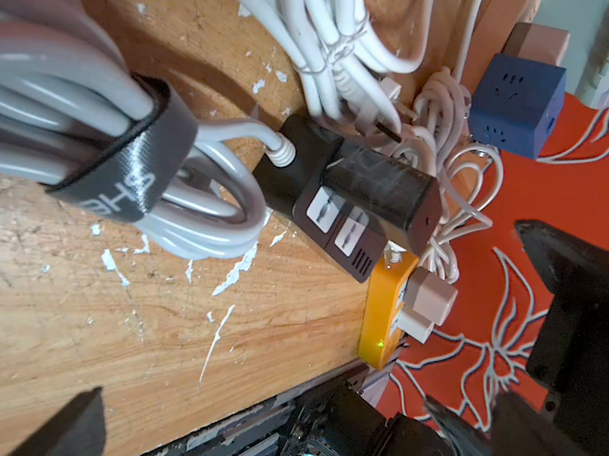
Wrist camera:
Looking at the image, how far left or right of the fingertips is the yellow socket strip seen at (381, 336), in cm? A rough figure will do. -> right by 10
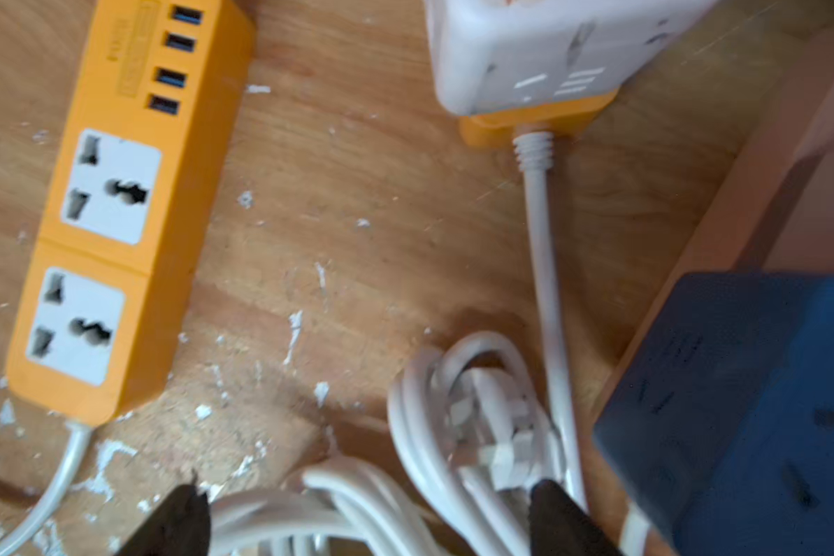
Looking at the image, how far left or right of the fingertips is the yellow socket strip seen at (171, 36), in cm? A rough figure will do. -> left by 7
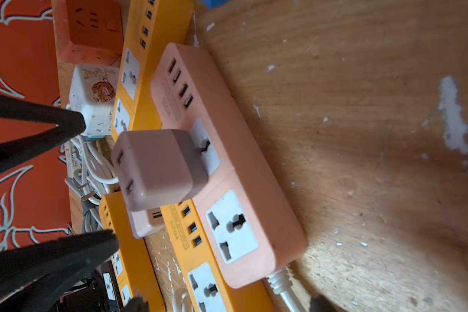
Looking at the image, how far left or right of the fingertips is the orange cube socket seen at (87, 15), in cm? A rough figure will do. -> left by 16
